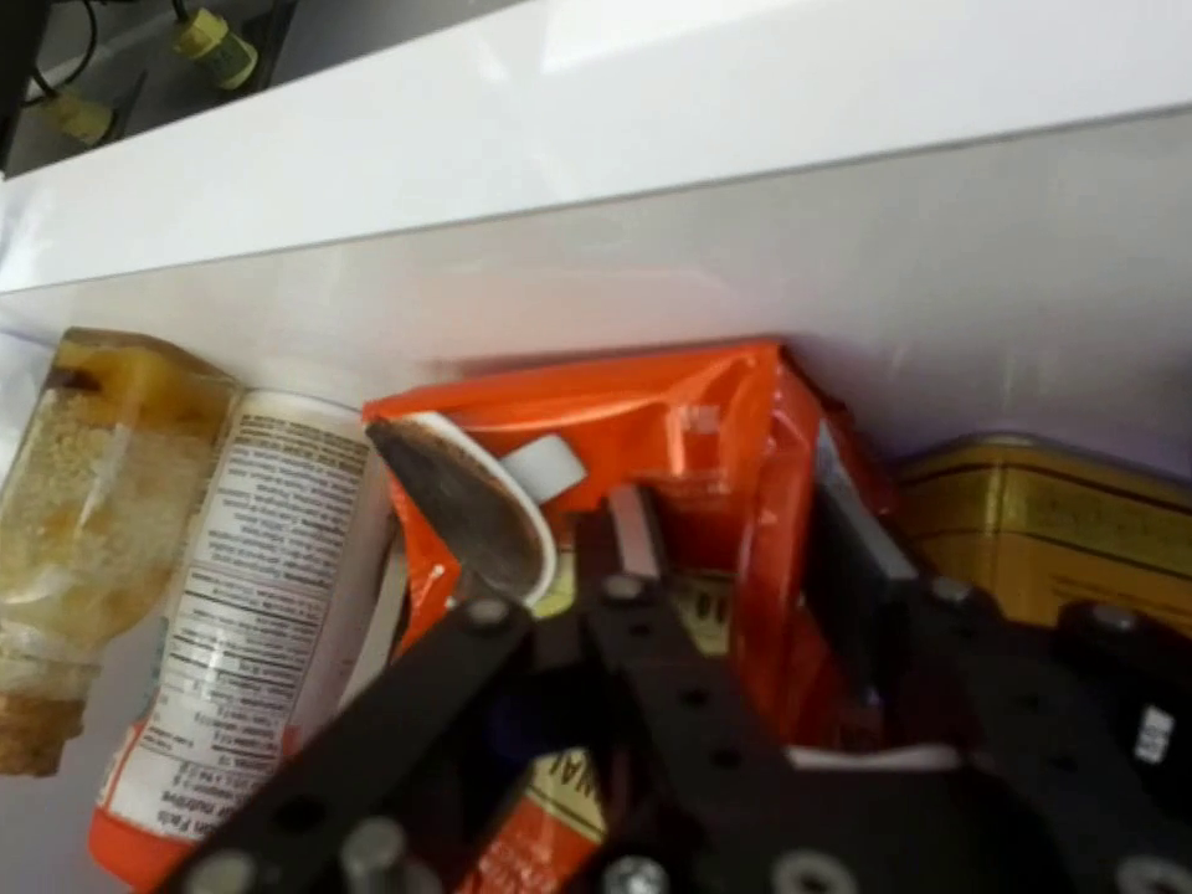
1. What's the end-to-end length of the white labelled bottle?
a: 20.8 cm b: 7.7 cm c: 4.7 cm d: 12.6 cm
d: 12.6 cm
2. More than 4 cm wide: is that true of the white labelled bottle?
a: Yes b: No
a: Yes
3. For this photo, is the packet or the white labelled bottle closer to the camera?
a: the packet b: the white labelled bottle
a: the packet
4. What's the depth to the yellow tin?
a: 7.7 cm b: 16.7 cm c: 3.6 cm d: 1.6 cm
b: 16.7 cm
